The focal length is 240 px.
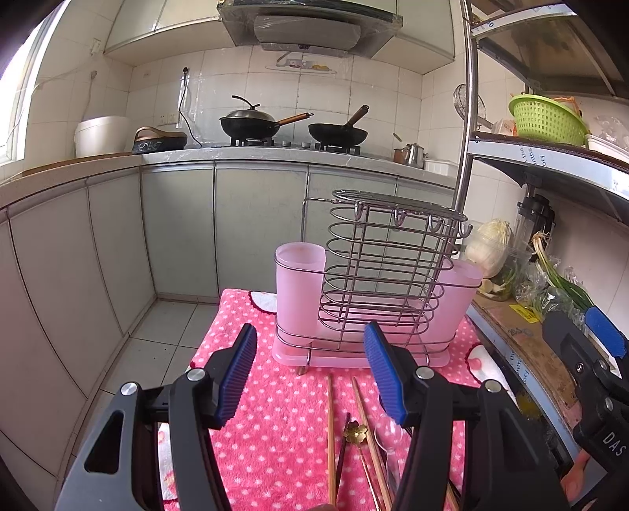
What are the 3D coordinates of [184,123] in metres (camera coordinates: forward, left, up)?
(1.226, 0.839, 0.939)

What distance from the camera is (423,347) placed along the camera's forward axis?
325 mm

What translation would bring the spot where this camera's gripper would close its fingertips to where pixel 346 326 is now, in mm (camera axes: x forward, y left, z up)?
(233, -54, -59)

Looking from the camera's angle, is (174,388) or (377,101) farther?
(377,101)

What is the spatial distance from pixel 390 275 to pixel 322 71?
52.79 inches

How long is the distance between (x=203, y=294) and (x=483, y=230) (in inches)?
48.25

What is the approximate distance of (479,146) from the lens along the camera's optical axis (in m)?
0.453

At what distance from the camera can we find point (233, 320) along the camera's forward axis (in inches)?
15.55

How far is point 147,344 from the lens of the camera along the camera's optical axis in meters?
0.861

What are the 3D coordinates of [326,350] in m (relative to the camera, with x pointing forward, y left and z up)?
(0.317, -0.019, -0.115)

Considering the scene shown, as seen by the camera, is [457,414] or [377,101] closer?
[457,414]

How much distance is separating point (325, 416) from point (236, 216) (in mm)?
911

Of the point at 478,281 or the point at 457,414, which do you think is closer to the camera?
the point at 457,414

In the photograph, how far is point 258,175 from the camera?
934 mm

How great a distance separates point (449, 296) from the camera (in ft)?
0.916

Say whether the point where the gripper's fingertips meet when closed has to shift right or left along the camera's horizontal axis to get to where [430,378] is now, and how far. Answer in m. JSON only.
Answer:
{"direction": "right", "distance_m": 0.042}

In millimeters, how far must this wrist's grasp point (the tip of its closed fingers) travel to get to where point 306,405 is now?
201

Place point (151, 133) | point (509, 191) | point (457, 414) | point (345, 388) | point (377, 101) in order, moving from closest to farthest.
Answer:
point (457, 414) → point (345, 388) → point (509, 191) → point (151, 133) → point (377, 101)

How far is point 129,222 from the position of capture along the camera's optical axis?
0.827 metres

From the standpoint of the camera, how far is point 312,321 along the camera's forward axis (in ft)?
1.009

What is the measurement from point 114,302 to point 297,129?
1.382 meters

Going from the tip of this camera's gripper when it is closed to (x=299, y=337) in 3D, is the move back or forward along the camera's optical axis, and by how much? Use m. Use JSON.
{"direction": "forward", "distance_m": 0.183}

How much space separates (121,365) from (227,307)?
0.778 m

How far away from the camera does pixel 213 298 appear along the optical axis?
46.29 inches

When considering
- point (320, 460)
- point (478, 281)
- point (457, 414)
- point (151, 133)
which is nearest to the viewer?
point (457, 414)

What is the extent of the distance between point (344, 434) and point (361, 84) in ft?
5.706

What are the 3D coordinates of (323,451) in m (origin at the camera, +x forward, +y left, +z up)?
(0.214, -0.013, -0.209)
